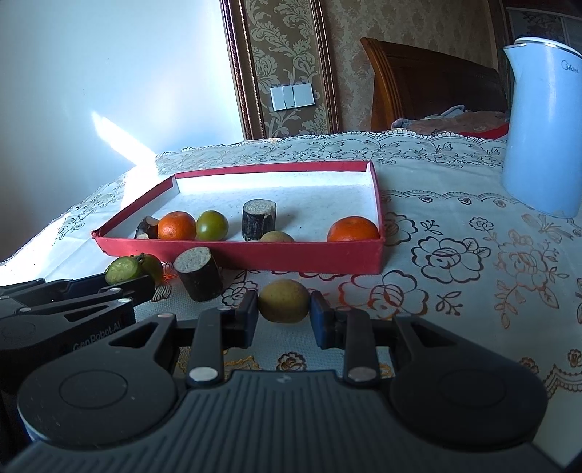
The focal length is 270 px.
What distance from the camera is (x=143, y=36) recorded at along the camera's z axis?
66.7 centimetres

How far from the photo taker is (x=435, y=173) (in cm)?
35.8

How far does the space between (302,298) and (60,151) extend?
102.8cm

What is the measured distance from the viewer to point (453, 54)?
4.214 feet

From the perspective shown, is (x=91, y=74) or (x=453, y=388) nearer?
(x=453, y=388)

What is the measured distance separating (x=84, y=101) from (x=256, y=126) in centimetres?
64.7

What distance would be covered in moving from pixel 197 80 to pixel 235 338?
3.138 ft

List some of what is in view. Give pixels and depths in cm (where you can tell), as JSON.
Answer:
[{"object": "dark cut cylinder", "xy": [199, 274], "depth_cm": 19.8}, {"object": "pale blue kettle", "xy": [542, 127]}, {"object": "green tomato", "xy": [152, 265], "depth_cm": 20.4}, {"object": "bench", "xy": [473, 203], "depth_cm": 26.9}, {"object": "shallow red tray", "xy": [291, 256], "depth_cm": 21.3}]

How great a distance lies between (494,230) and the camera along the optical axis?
0.218 metres

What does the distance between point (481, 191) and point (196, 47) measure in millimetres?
937

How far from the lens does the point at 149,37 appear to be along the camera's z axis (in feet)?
2.217

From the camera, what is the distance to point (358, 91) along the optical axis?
3.598 feet

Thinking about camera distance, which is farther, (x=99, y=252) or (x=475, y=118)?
(x=475, y=118)

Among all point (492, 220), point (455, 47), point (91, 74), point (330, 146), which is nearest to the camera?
point (492, 220)

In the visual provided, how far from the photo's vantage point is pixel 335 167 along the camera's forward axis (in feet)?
1.158

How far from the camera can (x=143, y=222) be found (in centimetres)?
26.9

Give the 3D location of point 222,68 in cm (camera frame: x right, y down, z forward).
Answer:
(-21.1, -56.5, 81.4)

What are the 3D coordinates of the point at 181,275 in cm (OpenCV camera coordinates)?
(-7.8, 3.5, 19.8)
